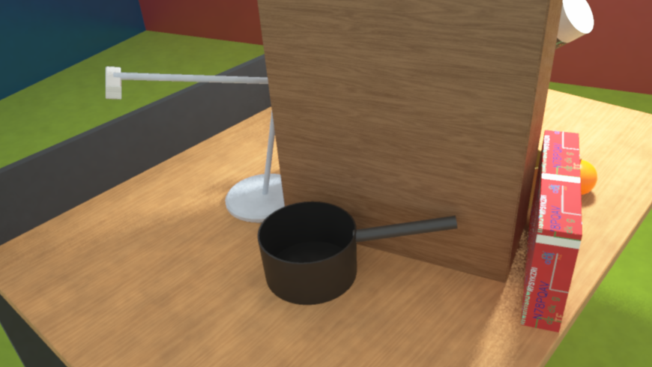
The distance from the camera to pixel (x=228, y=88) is 145 cm.
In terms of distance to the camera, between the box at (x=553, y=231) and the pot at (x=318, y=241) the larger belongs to the pot.
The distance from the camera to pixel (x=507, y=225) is 90 cm.
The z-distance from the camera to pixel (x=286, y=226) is 105 cm.
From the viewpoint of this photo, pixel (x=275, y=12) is 89 cm away.
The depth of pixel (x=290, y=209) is 104 cm.
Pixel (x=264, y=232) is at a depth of 101 cm.
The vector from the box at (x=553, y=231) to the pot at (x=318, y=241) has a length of 45 cm.
